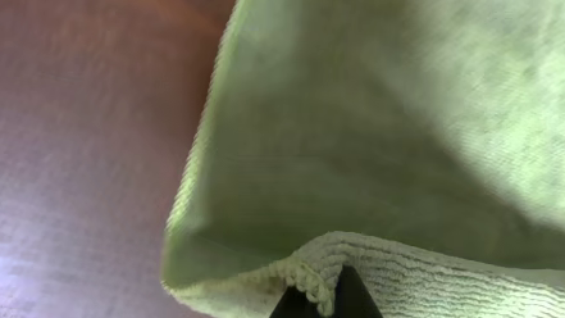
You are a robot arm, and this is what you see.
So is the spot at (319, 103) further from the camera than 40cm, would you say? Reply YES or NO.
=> NO
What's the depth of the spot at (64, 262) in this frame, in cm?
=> Looking through the camera, the spot at (64, 262) is about 15.3cm away.
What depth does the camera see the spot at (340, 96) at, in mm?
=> In camera coordinates, the spot at (340, 96) has a depth of 171mm.
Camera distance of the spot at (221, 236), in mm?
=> The spot at (221, 236) has a depth from the camera of 164mm.
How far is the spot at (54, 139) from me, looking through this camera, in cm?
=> The spot at (54, 139) has a depth from the camera of 14.8cm.
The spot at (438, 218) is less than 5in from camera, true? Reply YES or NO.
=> NO
